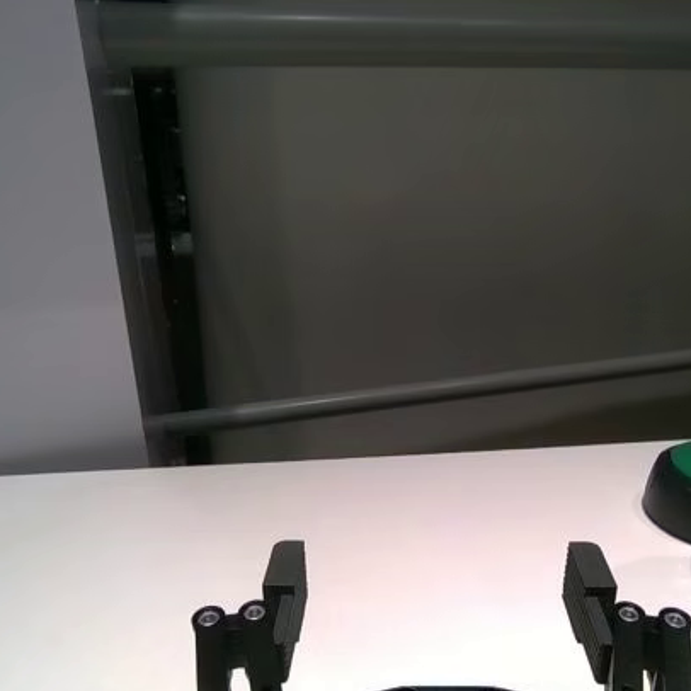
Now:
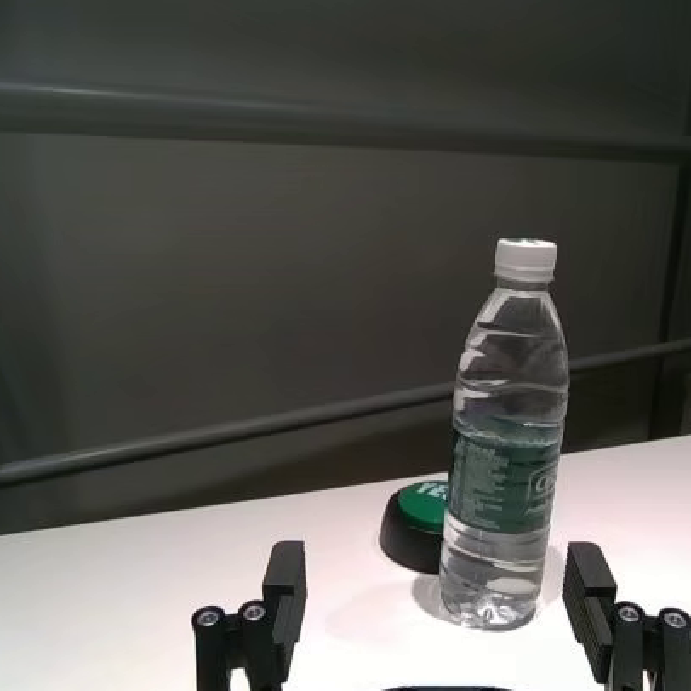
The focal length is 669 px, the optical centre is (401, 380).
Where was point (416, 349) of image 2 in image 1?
[659, 313]
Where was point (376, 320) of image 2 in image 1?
[615, 279]
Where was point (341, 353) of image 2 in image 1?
[573, 314]
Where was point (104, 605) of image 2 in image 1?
[331, 542]
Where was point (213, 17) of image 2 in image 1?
out of view
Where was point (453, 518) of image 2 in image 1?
out of view
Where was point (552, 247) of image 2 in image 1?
out of view
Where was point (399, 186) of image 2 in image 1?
[648, 124]
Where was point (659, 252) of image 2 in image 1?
out of view
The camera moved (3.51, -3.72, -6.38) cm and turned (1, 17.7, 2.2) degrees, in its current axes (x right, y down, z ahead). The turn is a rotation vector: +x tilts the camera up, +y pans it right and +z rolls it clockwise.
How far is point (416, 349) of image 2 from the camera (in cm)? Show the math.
Match in image 1: (659, 313)
Lens distortion: small
Without the rotation = (659, 313) rotated by (-1, -17.7, -2.2) degrees = (438, 323)
Parallax in y = 323 - 349 = -26 px
Pixels from centre = 323 - 380 = -57 px
Depth = (focal length × move down - pixels from centre × move ahead) / parallax = (669 × (-3.72) - (-57) × (-6.38)) / (-26) = (-2488.68 - 363.66) / (-26) = -2852.34 / (-26) = 109.7 cm
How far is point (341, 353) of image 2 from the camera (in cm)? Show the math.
Match in image 1: (573, 314)
Lens distortion: small
Without the rotation = (573, 314) rotated by (-1, -17.7, -2.2) degrees = (360, 325)
Parallax in y = 325 - 353 = -28 px
Pixels from centre = 325 - 380 = -55 px
Depth = (focal length × move down - pixels from centre × move ahead) / parallax = (669 × (-3.72) - (-55) × (-6.38)) / (-28) = (-2488.68 - 350.9) / (-28) = -2839.58 / (-28) = 101.4 cm
